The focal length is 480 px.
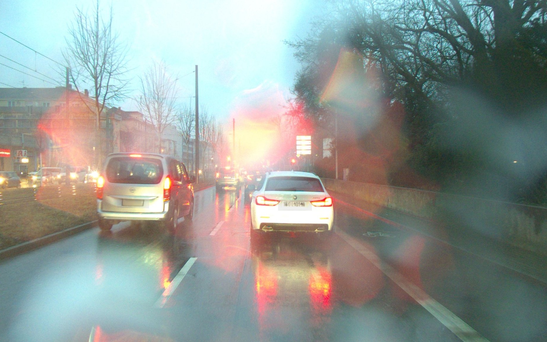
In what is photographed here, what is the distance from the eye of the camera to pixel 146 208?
408 inches

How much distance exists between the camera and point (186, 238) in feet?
34.1

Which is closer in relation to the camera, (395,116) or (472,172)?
(472,172)

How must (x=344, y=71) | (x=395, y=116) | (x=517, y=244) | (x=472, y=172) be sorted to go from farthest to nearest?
(x=344, y=71) > (x=395, y=116) > (x=472, y=172) > (x=517, y=244)

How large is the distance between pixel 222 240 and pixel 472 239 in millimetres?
5511

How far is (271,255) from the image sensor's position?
31.8 feet

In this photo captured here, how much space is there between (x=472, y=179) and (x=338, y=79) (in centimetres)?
1636

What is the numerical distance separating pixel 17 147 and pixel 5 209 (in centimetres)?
6444

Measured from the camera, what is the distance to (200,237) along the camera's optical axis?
1039 cm

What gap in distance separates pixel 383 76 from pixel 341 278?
19.0 metres

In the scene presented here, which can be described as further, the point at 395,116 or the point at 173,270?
the point at 395,116

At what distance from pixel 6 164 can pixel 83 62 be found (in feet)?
214

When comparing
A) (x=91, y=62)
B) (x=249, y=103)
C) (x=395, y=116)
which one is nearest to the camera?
(x=91, y=62)

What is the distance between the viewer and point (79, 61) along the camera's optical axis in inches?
637

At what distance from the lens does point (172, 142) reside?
1049 cm

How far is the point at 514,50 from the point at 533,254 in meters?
8.35

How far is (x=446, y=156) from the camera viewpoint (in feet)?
54.4

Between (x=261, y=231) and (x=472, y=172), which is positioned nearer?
(x=261, y=231)

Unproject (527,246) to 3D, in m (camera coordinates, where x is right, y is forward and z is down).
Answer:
(4.65, 8.71, 1.32)

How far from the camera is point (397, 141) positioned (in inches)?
814

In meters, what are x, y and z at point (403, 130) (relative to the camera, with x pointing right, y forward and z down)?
(5.77, 21.04, -1.73)

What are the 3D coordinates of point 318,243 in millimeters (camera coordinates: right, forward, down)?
(917, 9738, 1411)

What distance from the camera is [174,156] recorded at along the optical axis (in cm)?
1050
